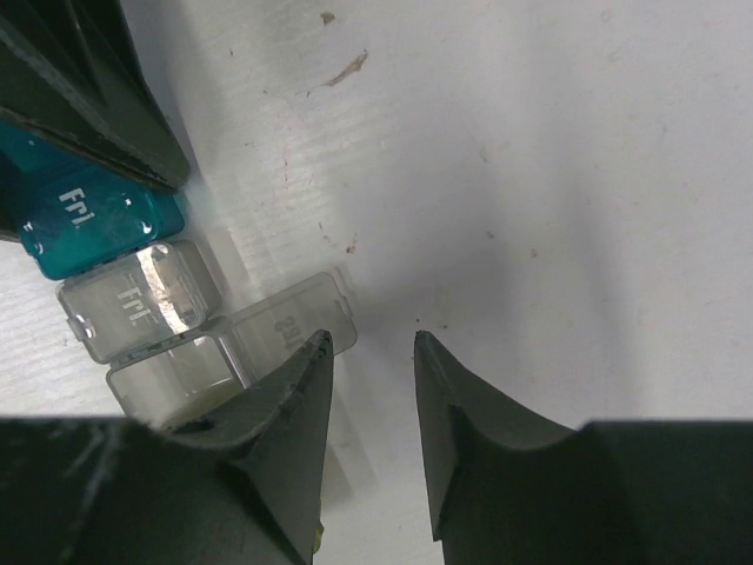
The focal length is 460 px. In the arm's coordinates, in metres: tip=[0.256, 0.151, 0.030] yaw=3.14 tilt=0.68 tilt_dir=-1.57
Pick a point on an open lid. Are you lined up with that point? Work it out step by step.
Open lid: pixel (294, 316)
Spot straight below the gripper: (374, 328)
Error right in the image ≈ -0.028 m
Error up in the image ≈ 0.004 m
Image right, in the arm's axes = (cos(yaw), sin(yaw)) = (cos(3.14), sin(3.14)) = (-1.000, 0.002)
Image up, in the arm's axes = (-sin(yaw), cos(yaw)) = (-0.002, -1.000)
Move = error right × image right + error up × image up = -0.028 × (-1.000, 0.002) + 0.004 × (-0.002, -1.000) = (0.028, -0.004) m
New position = tip + move = (0.256, 0.151) + (0.028, -0.004) = (0.284, 0.147) m
Length of the move = √(0.028² + (-0.004)²) = 0.028 m
Lined up (within 0.02 m)? 0.028 ≥ 0.02, so no
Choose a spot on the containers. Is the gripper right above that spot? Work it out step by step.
Containers: pixel (118, 300)
Spot straight below the gripper: (374, 328)
Error right in the image ≈ -0.077 m
Error up in the image ≈ 0.015 m
Image right, in the arm's axes = (cos(yaw), sin(yaw)) = (cos(3.14), sin(3.14)) = (-1.000, 0.002)
Image up, in the arm's axes = (-sin(yaw), cos(yaw)) = (-0.002, -1.000)
Move = error right × image right + error up × image up = -0.077 × (-1.000, 0.002) + 0.015 × (-0.002, -1.000) = (0.077, -0.015) m
New position = tip + move = (0.256, 0.151) + (0.077, -0.015) = (0.333, 0.136) m
Length of the move = √(0.077² + (-0.015)²) = 0.078 m
Lined up (within 0.02 m)? 0.078 ≥ 0.02, so no
